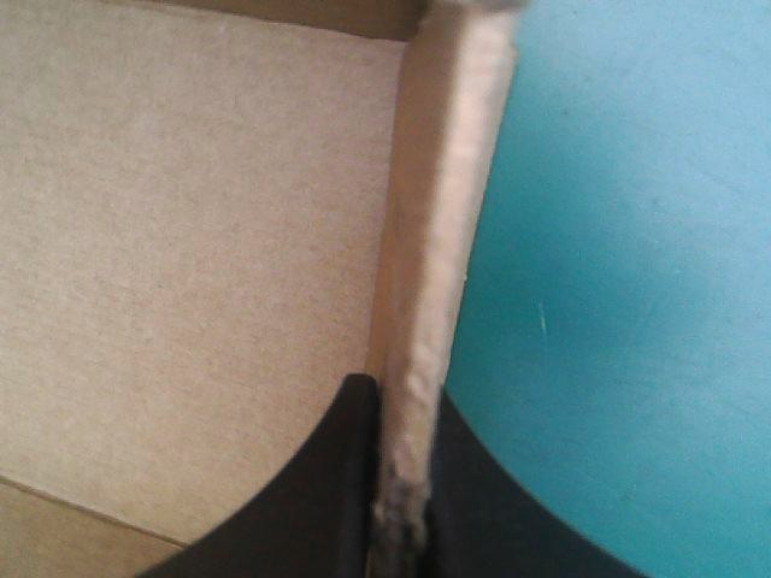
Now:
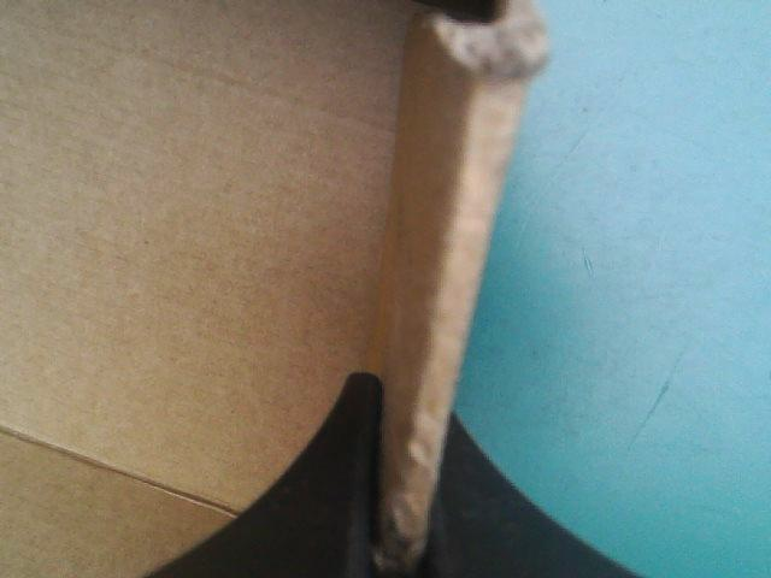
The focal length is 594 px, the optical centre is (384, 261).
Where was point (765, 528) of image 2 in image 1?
out of view
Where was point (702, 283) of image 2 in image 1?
[690, 373]
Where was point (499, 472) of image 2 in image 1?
on the gripper
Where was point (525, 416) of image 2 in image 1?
hidden
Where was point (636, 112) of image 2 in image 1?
[635, 118]
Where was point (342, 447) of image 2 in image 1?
on the gripper
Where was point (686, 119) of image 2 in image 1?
[707, 137]
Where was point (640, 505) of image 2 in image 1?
out of view
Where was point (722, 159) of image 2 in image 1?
[750, 204]
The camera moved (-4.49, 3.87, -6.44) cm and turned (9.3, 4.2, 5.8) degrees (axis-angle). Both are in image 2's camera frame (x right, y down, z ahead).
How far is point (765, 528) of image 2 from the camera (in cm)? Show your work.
In image 1: out of view, so can't triangulate
Depth by eye ≈ 21.9 cm
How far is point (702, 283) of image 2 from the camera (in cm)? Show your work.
In image 1: (690, 373)
Lens distortion: small
Without the rotation = (690, 373) rotated by (-9.3, -4.2, -5.8) degrees = (662, 441)
Parallax in y = 441 - 283 = 158 px
Pixels from centre = 441 - 261 = 180 px
Depth = (focal length * move down - pixels from centre * move ahead) / parallax = (594 * 3.87 - 180 * (-6.44)) / 158 = (2298.78 - (-1159.2)) / 158 = 3457.98 / 158 = 21.9 cm
